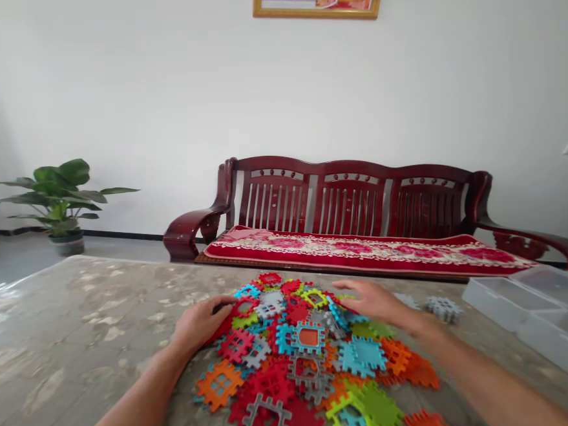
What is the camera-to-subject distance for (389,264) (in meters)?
0.896

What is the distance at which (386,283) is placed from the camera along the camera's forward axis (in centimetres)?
57.4

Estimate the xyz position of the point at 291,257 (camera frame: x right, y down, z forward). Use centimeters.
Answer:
(3.4, 26.7, 92.1)

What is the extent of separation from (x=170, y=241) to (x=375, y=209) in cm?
122.2

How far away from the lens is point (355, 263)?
0.900m

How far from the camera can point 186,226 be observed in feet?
2.887

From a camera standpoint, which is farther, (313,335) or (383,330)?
(383,330)

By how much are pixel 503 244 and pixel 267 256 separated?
1348 millimetres

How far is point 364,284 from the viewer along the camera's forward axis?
37.3 cm

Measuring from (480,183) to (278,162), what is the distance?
1.289 m

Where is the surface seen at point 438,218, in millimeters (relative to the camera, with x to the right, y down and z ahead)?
(1050, 47, 1378)

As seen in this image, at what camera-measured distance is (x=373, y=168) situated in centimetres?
133.2

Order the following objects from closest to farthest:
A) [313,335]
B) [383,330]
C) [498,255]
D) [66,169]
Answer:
[313,335] → [383,330] → [498,255] → [66,169]

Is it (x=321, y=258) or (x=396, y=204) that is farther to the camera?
(x=396, y=204)

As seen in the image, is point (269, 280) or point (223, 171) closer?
point (269, 280)

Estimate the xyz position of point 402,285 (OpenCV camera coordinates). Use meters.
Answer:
(0.328, 0.269, 0.572)

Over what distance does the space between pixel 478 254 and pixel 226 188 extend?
1.564m

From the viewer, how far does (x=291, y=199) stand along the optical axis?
4.481ft

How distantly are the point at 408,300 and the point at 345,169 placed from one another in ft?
3.554

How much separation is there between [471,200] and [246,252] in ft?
4.969

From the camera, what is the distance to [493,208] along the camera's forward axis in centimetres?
385.9

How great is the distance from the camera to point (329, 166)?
131.7 centimetres

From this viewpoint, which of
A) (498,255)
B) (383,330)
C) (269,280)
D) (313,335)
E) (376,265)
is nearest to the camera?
(313,335)
